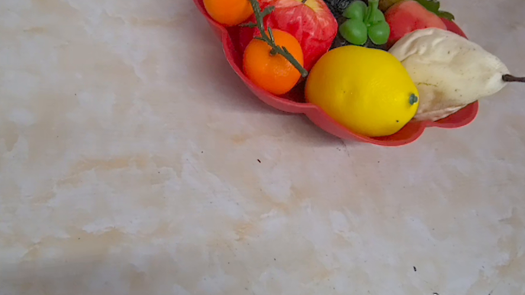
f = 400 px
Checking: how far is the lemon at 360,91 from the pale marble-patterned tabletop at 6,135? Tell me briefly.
Roughly 23.5 centimeters.
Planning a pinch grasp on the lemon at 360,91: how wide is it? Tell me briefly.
7.1 centimeters or so.
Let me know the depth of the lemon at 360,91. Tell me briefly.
Somewhere near 26.5 centimeters.
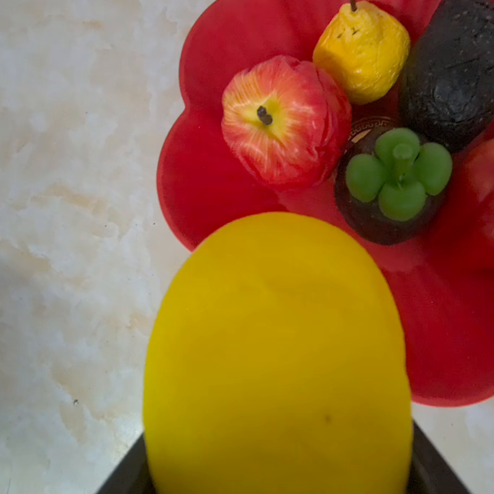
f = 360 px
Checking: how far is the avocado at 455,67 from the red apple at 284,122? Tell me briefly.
Roughly 9.4 centimeters.
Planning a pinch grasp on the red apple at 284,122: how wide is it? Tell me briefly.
6.6 centimeters or so.
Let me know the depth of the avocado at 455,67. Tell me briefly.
Somewhere near 18.9 centimeters.
